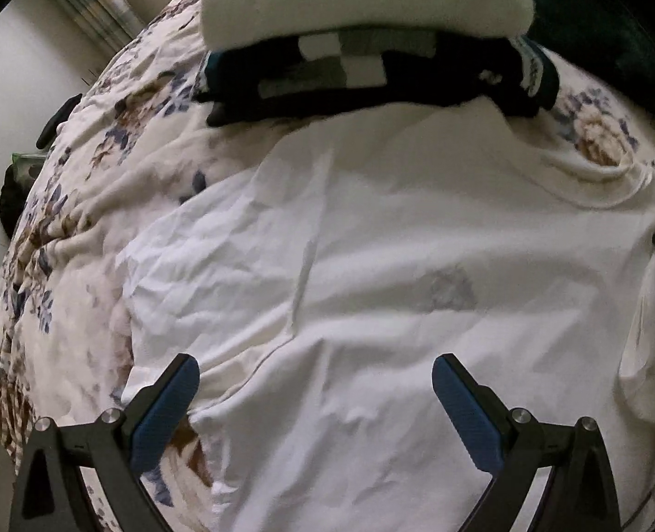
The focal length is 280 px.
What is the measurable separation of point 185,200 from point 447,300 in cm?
20.5

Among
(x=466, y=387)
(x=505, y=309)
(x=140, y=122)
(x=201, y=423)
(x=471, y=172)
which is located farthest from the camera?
(x=140, y=122)

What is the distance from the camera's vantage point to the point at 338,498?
0.393 feet

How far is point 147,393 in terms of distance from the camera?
7.5 cm

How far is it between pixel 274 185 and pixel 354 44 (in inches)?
4.52

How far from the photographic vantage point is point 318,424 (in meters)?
0.14

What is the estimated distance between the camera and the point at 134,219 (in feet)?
0.70

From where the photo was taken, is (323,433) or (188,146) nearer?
(323,433)

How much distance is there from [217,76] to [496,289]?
0.24 meters

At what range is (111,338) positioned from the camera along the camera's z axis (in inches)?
7.08

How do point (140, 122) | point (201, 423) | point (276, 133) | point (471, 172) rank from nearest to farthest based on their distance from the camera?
point (201, 423), point (471, 172), point (276, 133), point (140, 122)

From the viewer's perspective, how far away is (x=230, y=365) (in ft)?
0.49

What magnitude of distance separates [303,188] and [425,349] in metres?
0.12

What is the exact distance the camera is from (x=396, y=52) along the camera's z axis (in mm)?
146

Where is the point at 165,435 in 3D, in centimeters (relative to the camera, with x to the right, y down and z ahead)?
(-5.4, 5.7, 7.1)

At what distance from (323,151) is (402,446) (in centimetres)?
19.0

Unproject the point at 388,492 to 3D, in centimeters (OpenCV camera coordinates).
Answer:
(3.6, 12.5, 11.7)

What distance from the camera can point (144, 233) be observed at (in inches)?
7.57

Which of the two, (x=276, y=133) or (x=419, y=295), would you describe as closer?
(x=419, y=295)

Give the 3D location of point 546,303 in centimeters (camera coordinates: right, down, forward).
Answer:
(13.6, 2.2, 13.5)

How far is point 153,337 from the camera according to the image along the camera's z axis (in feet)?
0.53

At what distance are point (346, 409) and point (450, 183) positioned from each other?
152mm

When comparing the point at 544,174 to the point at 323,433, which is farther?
the point at 544,174
